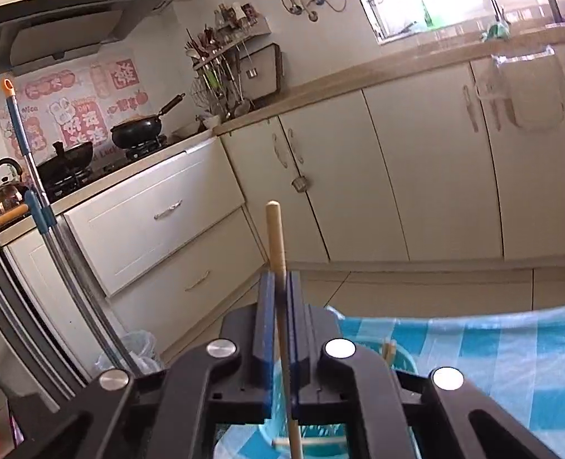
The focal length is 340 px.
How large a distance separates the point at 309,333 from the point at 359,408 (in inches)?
1.24

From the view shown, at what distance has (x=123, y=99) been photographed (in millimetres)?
1672

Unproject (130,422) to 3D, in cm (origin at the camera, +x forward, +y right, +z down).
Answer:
(6.4, -3.4, 4.5)

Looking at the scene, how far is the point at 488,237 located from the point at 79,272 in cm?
116.9

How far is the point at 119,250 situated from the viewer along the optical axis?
111.7 centimetres

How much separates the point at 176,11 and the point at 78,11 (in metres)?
0.859

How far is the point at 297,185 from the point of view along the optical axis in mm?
1336

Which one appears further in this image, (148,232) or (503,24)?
(148,232)

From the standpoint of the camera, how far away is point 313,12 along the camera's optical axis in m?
1.447

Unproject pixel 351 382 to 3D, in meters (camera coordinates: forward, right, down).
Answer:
(0.073, 0.016, 0.036)

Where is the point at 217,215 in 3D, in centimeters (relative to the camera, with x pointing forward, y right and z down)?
(146.9, -28.3, -6.0)

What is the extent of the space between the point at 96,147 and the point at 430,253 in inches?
64.66

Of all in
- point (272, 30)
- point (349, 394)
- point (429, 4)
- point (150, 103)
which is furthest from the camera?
point (150, 103)

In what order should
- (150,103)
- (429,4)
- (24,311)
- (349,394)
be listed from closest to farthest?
(349,394) → (24,311) → (429,4) → (150,103)

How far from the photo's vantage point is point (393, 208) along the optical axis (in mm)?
1180

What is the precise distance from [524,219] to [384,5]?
1.131 m

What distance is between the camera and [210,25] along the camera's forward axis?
1741mm

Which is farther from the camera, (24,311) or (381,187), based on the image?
(381,187)

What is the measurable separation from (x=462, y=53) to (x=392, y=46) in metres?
0.675

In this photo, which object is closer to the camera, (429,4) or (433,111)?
(433,111)

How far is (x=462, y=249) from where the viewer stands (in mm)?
1097

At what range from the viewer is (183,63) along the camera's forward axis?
1883mm

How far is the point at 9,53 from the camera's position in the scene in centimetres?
103.3
